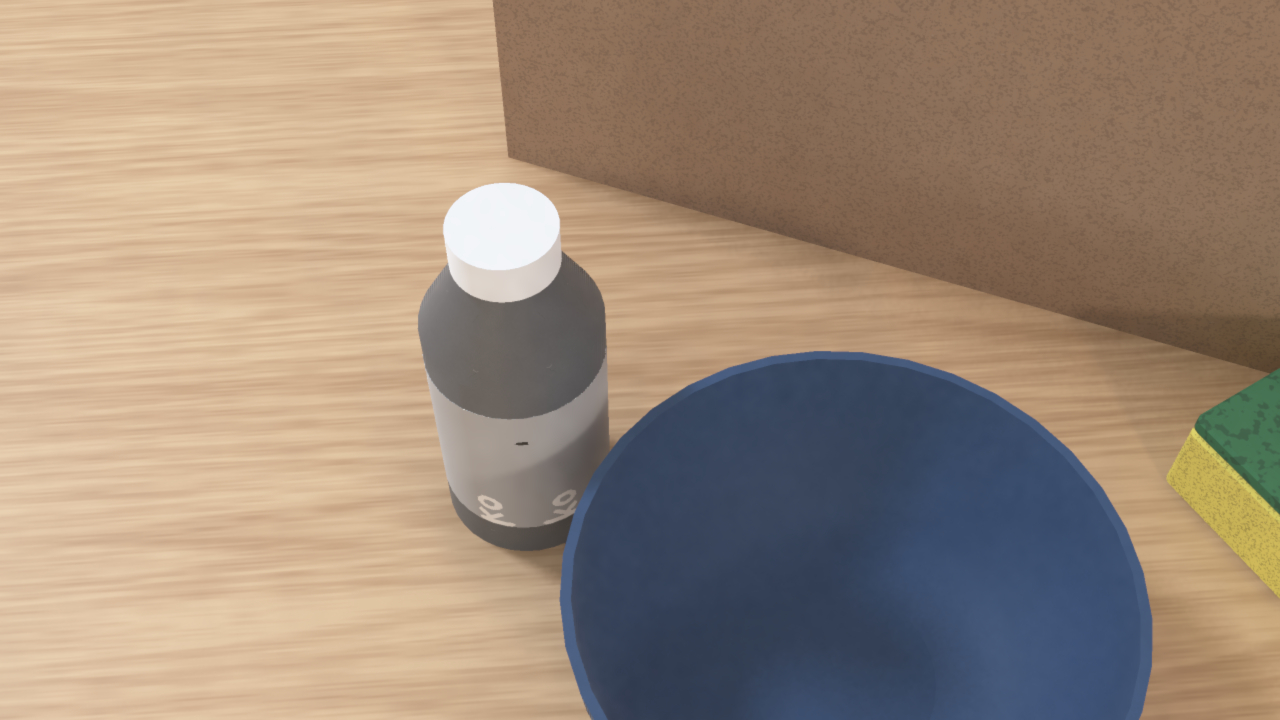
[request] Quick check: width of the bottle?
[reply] It's about 50mm across.
